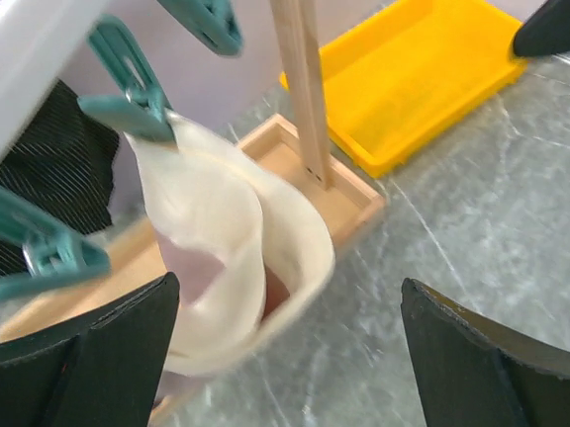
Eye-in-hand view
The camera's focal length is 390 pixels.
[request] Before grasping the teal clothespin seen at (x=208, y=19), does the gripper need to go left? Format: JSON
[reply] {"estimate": true}
